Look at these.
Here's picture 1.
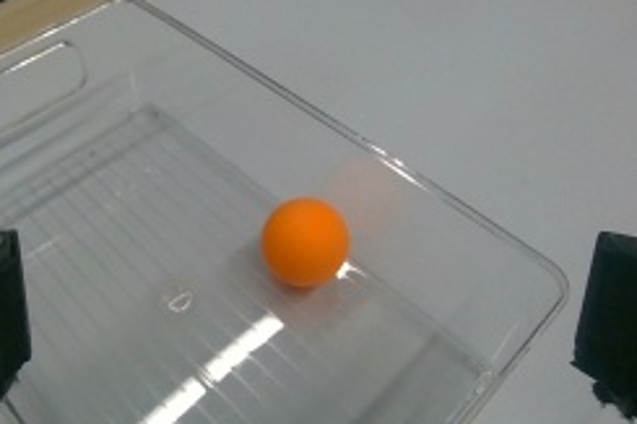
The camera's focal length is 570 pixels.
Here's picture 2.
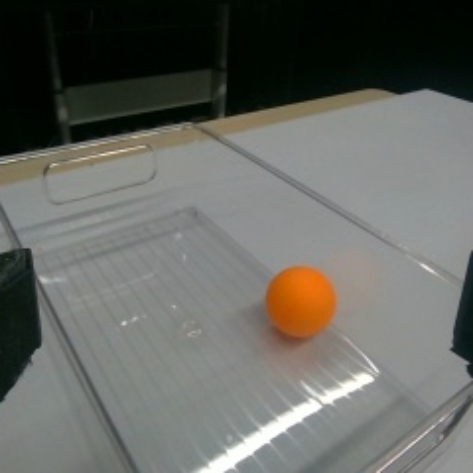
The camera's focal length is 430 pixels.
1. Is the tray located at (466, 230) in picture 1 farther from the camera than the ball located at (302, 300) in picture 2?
yes
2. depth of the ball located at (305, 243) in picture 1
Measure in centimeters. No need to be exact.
25 cm
